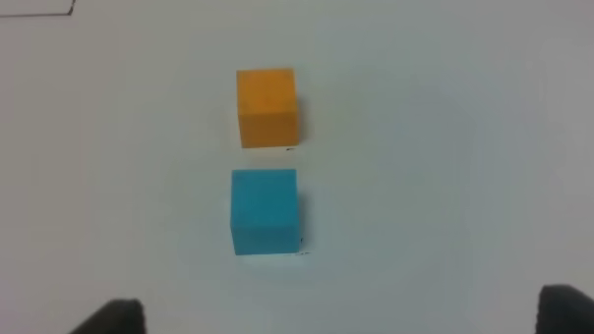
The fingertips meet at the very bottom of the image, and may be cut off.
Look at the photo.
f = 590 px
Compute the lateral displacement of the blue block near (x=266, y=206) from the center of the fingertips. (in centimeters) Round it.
Best guess: 3 centimeters to the left.

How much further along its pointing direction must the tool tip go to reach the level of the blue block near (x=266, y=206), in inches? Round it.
That'd be 9 inches.

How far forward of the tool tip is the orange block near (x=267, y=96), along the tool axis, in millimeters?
About 303 millimeters, forward only.

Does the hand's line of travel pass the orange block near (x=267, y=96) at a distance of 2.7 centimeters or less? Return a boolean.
False

